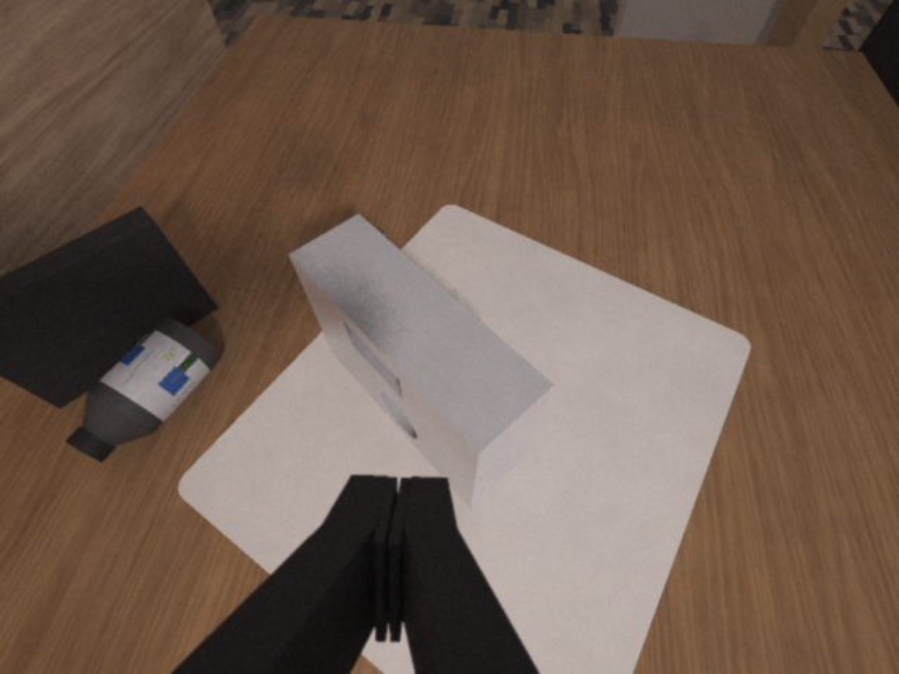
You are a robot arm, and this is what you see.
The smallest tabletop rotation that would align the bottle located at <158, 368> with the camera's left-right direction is 62°.
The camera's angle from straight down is 32°.
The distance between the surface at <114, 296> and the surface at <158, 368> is 7.3 centimeters.
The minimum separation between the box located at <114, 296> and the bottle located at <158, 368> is 1.4 centimeters.
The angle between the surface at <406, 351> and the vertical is 90°.
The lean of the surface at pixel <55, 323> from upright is 0°.
